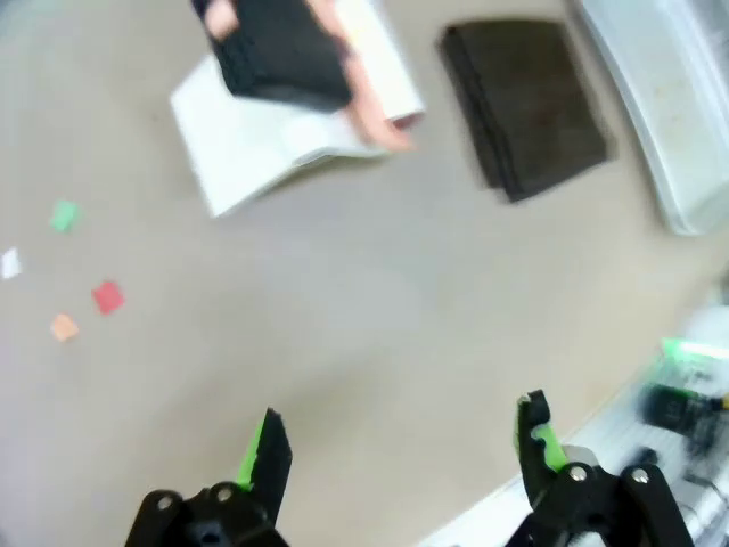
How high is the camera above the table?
Roughly 30.6 cm
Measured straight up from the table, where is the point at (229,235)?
Roughly 0.0 cm
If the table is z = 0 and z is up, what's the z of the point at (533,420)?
Roughly 21.5 cm
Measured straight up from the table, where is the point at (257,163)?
Roughly 4.8 cm
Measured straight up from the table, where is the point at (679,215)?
Roughly 1.5 cm
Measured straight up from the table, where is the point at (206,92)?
Roughly 3.3 cm
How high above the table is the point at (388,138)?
Roughly 5.7 cm
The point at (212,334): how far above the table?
Roughly 0.0 cm
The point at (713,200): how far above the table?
Roughly 2.3 cm
